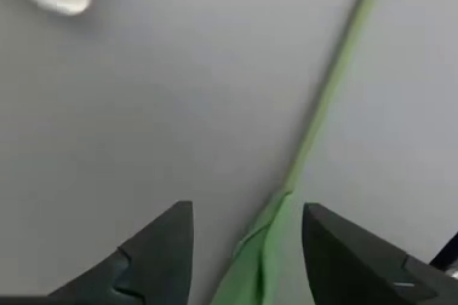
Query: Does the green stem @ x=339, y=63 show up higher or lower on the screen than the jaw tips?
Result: The green stem @ x=339, y=63 is higher in the picture.
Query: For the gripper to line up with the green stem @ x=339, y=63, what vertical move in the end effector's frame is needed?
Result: Target offset 3.6 cm up.
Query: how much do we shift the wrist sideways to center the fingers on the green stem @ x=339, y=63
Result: Should be 3.3 cm right.
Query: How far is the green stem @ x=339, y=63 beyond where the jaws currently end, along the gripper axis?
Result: Around 4.3 cm forward.
